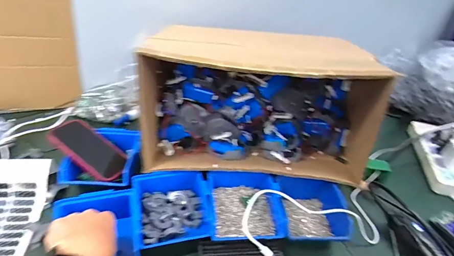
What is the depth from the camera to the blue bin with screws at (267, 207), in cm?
53.5
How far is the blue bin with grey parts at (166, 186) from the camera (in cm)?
52.4
